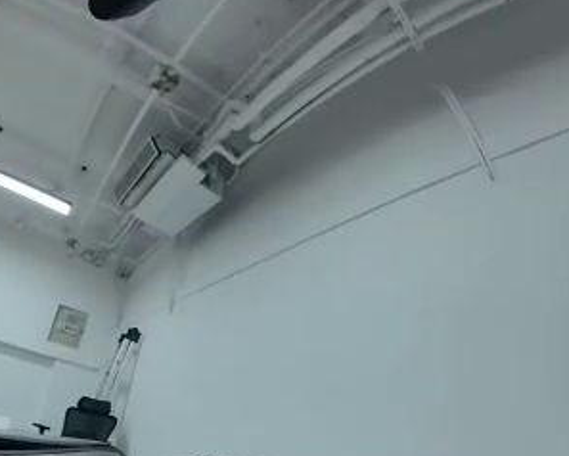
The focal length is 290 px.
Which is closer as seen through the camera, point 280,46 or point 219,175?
point 280,46

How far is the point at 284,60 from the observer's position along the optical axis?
6.623 feet

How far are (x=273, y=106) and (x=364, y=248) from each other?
102.0 centimetres

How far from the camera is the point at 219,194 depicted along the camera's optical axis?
96.49 inches

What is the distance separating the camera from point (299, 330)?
1418 mm

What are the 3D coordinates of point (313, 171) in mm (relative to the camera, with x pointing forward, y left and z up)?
(2041, -194, 378)

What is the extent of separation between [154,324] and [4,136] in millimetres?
2597

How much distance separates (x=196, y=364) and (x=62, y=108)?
2.59 m

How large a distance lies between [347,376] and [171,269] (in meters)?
2.29

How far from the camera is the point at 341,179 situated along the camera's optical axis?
1.81 meters

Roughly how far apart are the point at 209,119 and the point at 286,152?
66.3 cm

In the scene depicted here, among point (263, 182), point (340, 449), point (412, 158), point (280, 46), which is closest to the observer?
point (340, 449)

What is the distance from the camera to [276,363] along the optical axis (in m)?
1.39

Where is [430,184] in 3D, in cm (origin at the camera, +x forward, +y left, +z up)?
(138.0, -67.3, 21.8)

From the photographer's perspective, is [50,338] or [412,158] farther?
[50,338]

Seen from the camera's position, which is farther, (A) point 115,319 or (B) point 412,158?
(A) point 115,319

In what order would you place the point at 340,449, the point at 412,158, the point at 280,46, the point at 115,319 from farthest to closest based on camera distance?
the point at 115,319, the point at 280,46, the point at 412,158, the point at 340,449

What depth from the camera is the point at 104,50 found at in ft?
6.46

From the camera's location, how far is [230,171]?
8.187 ft

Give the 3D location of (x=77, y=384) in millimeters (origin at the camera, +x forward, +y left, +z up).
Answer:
(2647, 2572, -1874)

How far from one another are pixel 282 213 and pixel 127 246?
244.5 cm

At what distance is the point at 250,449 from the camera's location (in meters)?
1.16

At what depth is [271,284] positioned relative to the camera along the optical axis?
1.75 m
